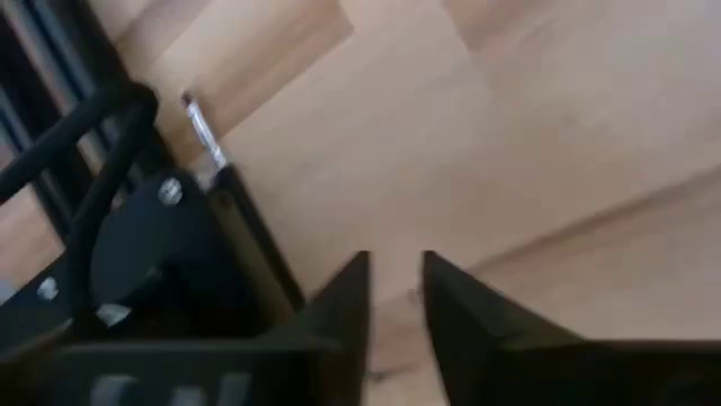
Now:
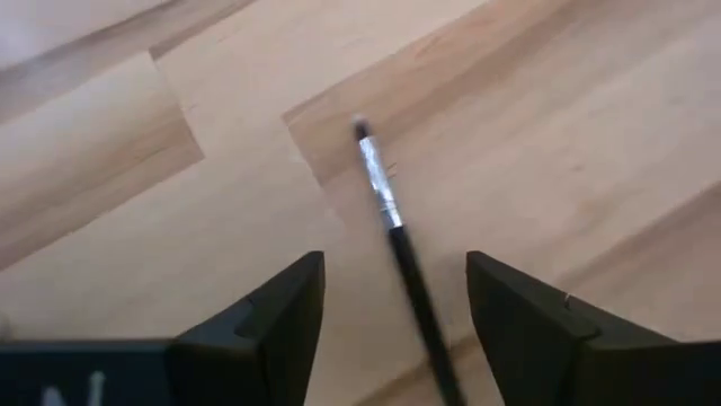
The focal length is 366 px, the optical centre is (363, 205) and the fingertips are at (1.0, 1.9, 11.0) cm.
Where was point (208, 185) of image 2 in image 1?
[360, 59]
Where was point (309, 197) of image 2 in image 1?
[456, 64]
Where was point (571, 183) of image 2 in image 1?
out of view
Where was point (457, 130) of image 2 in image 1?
out of view
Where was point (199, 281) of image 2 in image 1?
[363, 150]
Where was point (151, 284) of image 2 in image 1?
[326, 153]
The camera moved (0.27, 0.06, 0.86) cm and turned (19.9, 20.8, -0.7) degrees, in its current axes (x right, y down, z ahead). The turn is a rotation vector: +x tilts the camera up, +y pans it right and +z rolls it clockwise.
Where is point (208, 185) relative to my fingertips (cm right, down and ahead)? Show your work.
In image 1: (360, 59)
Lens distortion: small
Corrected for the turn = (360, 59) rotated by (-19.9, -20.8, 0.7) degrees = (226, 189)
Shift in x = 226 - 208 = 18 px
Pixels from centre = 226 - 363 = -137 px
Depth = (focal length * move right - pixels from centre * move ahead) / shift = (366 * 0.27 - (-137) * 0.86) / 18 = (98.82 - (-117.82)) / 18 = 216.64 / 18 = 12.0 cm
Right of the camera = (x - centre x) * depth / focal length = (208 - 363) * 12.0 / 366 = -5.1 cm
Down from the camera = (y - centre y) * depth / focal length = (185 - 205) * 12.0 / 366 = -0.7 cm
From the fingertips = (right, down, depth) - fingertips = (-5.1, -0.7, 12.0) - (1.0, 1.9, 11.0) = (-6.1, -2.6, 1.0) cm
If I closed now, would that point be between the fingertips? no
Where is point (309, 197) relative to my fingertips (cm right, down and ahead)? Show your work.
In image 1: (456, 64)
Lens distortion: small, but there's too little parallax to triangulate reliably
Depth ~ 12.0 cm
Right of the camera = (x - centre x) * depth / focal length = (309 - 363) * 12.0 / 366 = -1.8 cm
Down from the camera = (y - centre y) * depth / focal length = (197 - 205) * 12.0 / 366 = -0.3 cm
From the fingertips = (right, down, depth) - fingertips = (-1.8, -0.3, 12.0) - (1.0, 1.9, 11.0) = (-2.8, -2.2, 1.0) cm
If I closed now, would that point be between the fingertips? no
